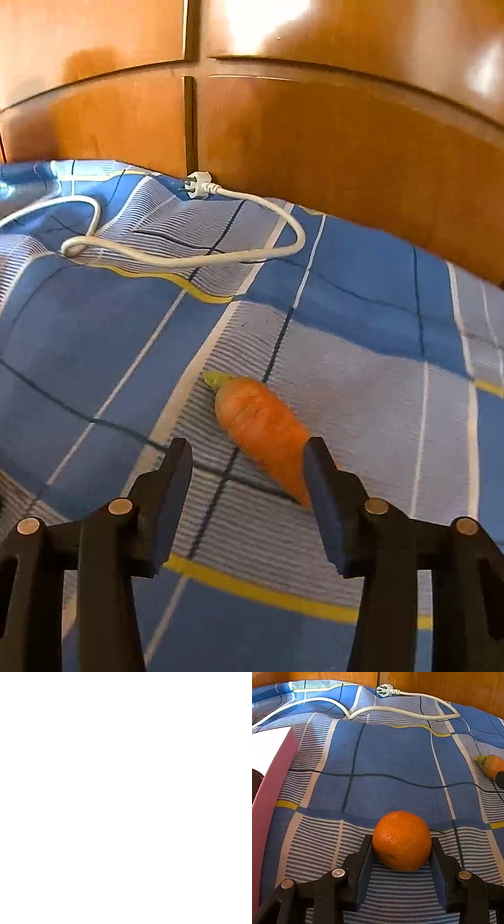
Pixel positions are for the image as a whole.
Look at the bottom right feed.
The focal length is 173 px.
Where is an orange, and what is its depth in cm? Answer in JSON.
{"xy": [402, 841], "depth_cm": 9.5}
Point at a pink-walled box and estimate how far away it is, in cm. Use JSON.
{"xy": [261, 807], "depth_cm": 9.5}
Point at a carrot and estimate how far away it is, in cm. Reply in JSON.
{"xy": [496, 765], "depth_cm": 17.8}
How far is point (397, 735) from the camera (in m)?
0.21
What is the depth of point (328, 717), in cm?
19.7
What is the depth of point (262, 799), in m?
0.10
